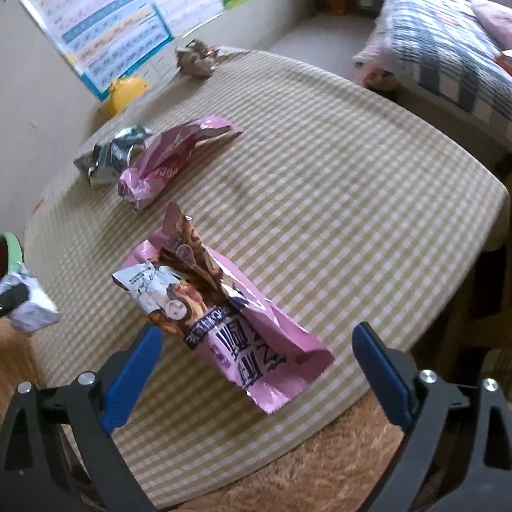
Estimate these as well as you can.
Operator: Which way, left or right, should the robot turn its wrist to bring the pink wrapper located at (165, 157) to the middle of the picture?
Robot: Left.
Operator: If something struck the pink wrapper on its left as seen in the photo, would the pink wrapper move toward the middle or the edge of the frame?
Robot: The middle.
